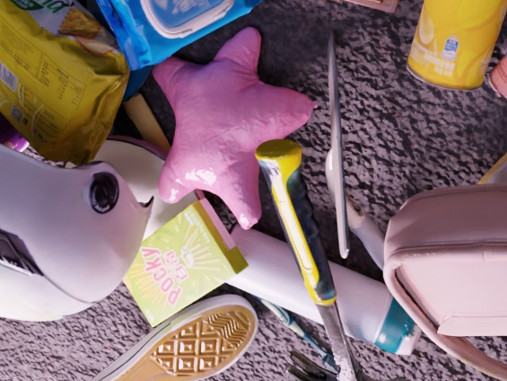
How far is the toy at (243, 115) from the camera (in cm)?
80.3
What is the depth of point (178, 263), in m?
0.863
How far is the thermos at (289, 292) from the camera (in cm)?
87.3
